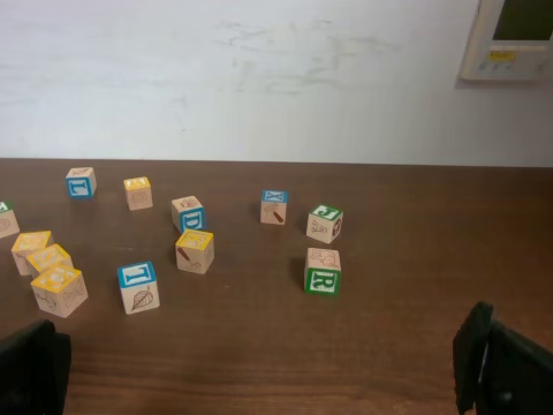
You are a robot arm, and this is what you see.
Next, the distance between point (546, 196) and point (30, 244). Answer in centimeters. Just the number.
68.0
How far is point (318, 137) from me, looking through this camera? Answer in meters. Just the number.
0.621
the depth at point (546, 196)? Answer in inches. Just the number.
22.9
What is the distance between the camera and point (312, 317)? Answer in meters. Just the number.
0.332
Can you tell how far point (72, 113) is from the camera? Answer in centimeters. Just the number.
56.1
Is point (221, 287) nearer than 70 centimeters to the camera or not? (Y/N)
Y.
